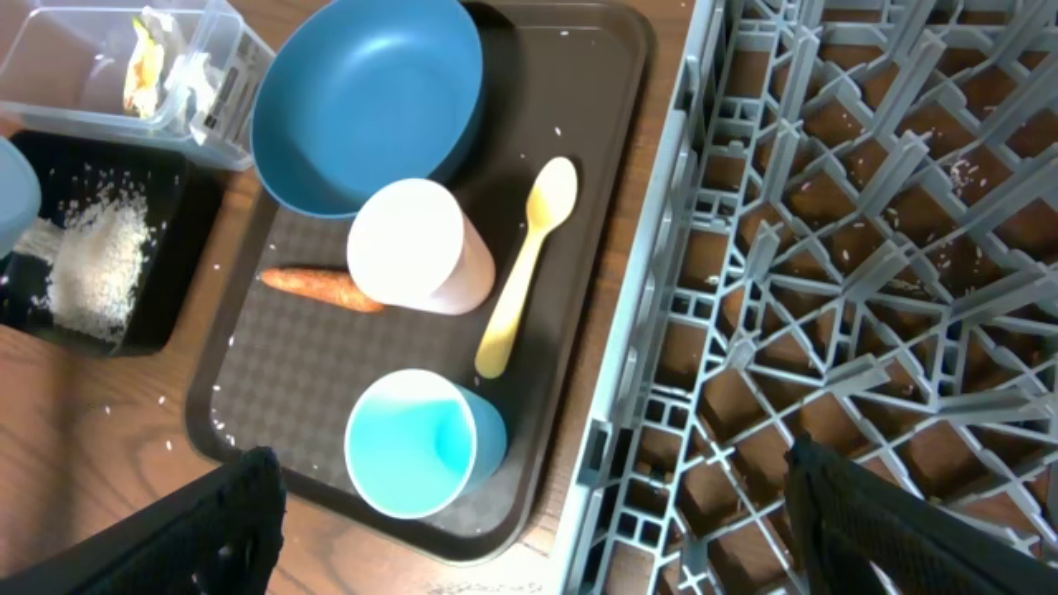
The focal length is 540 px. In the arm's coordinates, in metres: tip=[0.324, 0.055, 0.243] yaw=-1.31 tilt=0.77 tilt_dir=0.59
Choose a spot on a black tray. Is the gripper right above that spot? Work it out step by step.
Black tray: at (281, 380)
Going straight down, the gripper lands at: (647, 465)
Gap right in the picture ≈ -0.276 m
Gap up in the picture ≈ 0.060 m
Picture right, in the arm's axes = (cos(yaw), sin(yaw)) = (cos(-1.31), sin(-1.31)) = (0.258, -0.966)
Picture up, in the arm's axes = (-sin(yaw), cos(yaw)) = (0.966, 0.258)
Move = gap right · picture right + gap up · picture up = -0.276 · (0.258, -0.966) + 0.060 · (0.966, 0.258) = (-0.013, 0.282) m
Target = tip + move = (0.324, 0.055) + (-0.013, 0.282) = (0.311, 0.337) m
Length of the move = √((-0.013)² + 0.282²) = 0.282 m
Lined up (within 0.02 m)? 0.282 ≥ 0.02, so no
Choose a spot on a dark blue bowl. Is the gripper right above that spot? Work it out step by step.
Dark blue bowl: at (369, 99)
Going straight down, the gripper lands at: (647, 465)
Gap right in the picture ≈ -0.215 m
Gap up in the picture ≈ 0.296 m
Picture right, in the arm's axes = (cos(yaw), sin(yaw)) = (cos(-1.31), sin(-1.31)) = (0.258, -0.966)
Picture up, in the arm's axes = (-sin(yaw), cos(yaw)) = (0.966, 0.258)
Move = gap right · picture right + gap up · picture up = -0.215 · (0.258, -0.966) + 0.296 · (0.966, 0.258) = (0.230, 0.284) m
Target = tip + move = (0.324, 0.055) + (0.230, 0.284) = (0.554, 0.339) m
Length of the move = √(0.230² + 0.284²) = 0.365 m
Lined up (within 0.02 m)? 0.365 ≥ 0.02, so no
